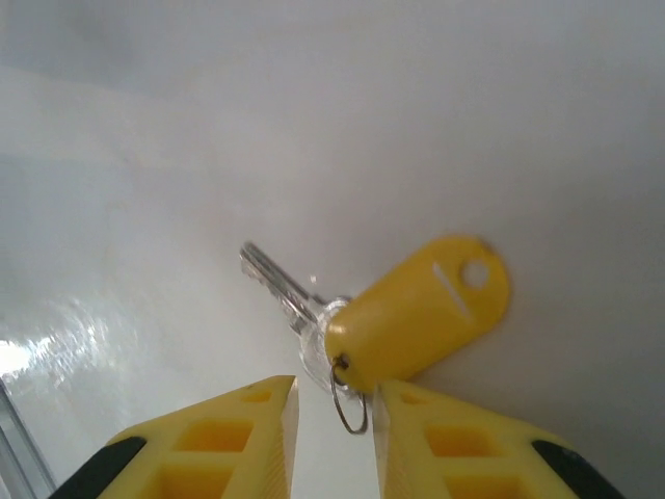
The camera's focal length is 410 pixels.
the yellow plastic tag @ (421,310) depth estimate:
3.6 in
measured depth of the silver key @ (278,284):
4.6 in
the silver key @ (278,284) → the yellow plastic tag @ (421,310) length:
1.7 in
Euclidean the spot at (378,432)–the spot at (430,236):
1.7 in
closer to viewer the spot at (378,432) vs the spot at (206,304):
The spot at (378,432)
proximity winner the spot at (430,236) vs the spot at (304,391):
The spot at (430,236)
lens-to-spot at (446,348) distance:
3.5 in
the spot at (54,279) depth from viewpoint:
7.9 in
